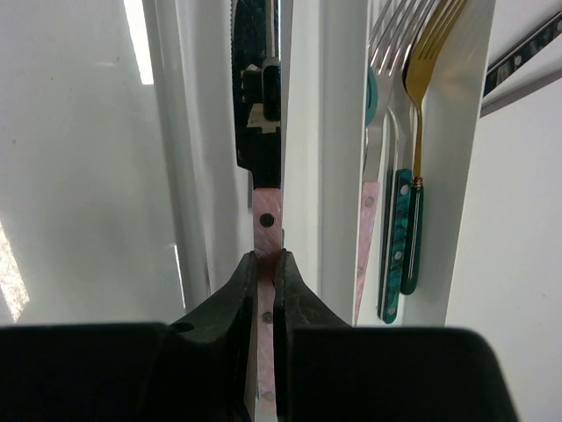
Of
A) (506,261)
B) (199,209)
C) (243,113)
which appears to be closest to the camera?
(243,113)

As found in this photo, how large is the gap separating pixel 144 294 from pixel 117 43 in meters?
0.108

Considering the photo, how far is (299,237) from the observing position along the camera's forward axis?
0.199m

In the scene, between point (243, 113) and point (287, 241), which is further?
point (287, 241)

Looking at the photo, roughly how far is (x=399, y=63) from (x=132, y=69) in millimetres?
141

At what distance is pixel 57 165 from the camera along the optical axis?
132 millimetres

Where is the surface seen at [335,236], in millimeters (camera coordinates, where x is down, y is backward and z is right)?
(13, -198, 30)

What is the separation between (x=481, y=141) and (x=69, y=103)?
0.857 ft

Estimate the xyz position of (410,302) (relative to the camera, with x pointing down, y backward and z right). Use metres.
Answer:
(0.068, -0.264, 0.097)

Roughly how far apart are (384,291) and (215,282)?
126mm

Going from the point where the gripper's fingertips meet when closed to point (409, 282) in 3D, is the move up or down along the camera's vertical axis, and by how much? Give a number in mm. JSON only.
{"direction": "down", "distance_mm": 30}

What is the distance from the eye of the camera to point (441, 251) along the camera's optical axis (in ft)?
0.754

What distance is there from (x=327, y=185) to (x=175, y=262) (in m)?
0.091

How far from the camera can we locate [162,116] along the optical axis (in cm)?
14.4

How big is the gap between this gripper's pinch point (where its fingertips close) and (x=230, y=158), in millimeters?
51

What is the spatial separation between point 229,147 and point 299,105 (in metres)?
0.042

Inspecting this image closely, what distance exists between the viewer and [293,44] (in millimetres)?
162

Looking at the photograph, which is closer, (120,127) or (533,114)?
(120,127)

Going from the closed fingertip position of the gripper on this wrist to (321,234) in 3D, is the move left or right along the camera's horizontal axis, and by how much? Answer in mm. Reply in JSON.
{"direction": "right", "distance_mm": 28}

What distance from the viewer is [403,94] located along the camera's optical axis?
0.204 metres

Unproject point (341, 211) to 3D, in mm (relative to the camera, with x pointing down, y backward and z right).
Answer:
(-1, -189, 32)

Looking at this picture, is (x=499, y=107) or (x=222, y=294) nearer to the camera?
(x=222, y=294)

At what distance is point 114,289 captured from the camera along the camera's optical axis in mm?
156

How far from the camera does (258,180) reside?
0.404ft

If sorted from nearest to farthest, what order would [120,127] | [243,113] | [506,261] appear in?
1. [243,113]
2. [120,127]
3. [506,261]

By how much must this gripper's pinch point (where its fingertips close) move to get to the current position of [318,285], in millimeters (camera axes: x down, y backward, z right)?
(26, -68, 27)

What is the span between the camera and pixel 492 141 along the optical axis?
0.861 ft
